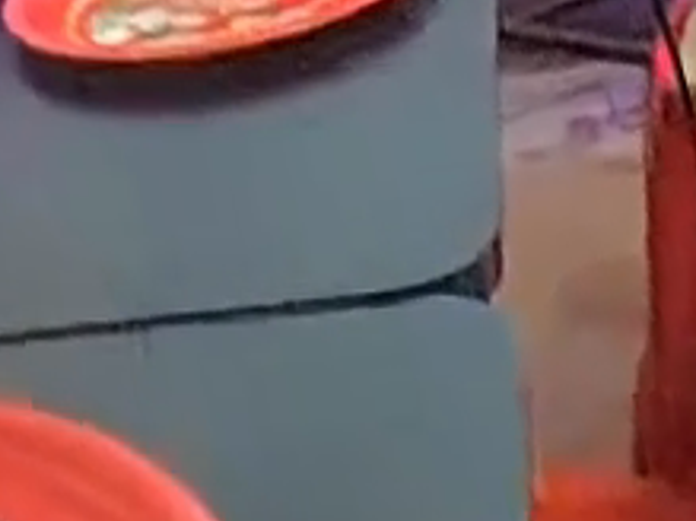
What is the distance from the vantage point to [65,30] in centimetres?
70.4

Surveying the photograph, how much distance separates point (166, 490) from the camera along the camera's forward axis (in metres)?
0.39

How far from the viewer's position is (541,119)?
2.38 metres

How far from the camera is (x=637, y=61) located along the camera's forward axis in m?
2.28

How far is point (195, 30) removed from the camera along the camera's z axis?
2.253 ft

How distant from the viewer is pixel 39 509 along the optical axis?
0.41 metres

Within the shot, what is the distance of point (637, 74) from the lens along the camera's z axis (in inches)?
90.65

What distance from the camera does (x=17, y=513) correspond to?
1.366ft

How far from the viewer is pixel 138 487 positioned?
0.40 meters
